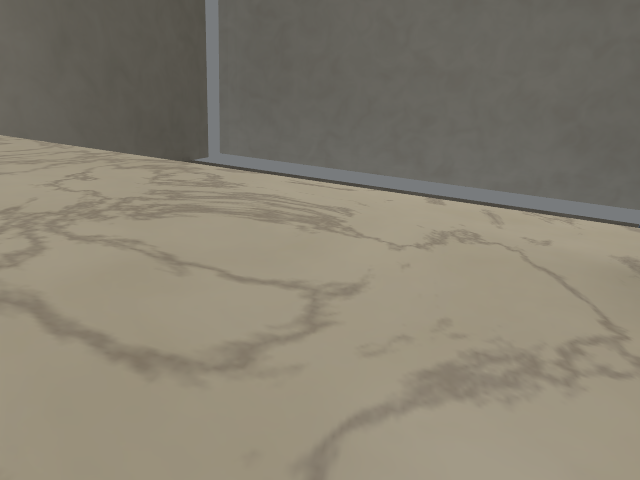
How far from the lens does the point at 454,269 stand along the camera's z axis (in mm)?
325

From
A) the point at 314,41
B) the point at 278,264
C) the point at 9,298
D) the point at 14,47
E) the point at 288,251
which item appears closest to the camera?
the point at 9,298

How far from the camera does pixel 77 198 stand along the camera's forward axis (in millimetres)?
423

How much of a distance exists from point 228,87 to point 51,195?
689.0cm

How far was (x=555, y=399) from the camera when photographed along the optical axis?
17.9 cm

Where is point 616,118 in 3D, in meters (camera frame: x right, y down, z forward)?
(4.428, -1.815, 5.139)

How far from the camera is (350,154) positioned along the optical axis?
20.795ft

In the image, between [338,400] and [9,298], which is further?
[9,298]

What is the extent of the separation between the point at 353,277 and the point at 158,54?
566.8cm

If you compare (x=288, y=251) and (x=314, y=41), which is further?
(x=314, y=41)

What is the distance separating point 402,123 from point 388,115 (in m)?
0.279

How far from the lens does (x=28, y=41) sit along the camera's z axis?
3.218 metres

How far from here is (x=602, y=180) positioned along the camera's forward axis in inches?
213.96

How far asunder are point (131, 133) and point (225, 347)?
17.156 feet

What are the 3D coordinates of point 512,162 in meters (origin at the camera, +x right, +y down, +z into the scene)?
(3.181, -1.281, 5.685)

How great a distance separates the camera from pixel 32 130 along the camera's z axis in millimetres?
3388

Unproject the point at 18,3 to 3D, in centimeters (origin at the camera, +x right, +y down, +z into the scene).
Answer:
(-270.6, -212.3, 308.8)

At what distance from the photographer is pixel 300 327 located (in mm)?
217

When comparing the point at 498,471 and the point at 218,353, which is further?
the point at 218,353

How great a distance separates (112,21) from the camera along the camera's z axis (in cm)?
401.3

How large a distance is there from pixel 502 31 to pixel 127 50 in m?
5.268

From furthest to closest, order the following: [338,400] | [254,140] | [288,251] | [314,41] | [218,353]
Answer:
[254,140] > [314,41] > [288,251] > [218,353] > [338,400]

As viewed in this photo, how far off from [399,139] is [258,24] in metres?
3.195
